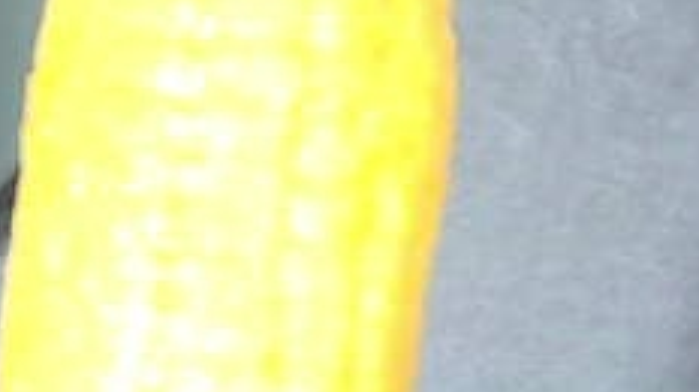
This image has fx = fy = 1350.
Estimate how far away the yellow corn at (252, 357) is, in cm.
10.8
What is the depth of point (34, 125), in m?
0.113
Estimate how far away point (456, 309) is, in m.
0.392
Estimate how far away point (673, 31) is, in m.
0.418
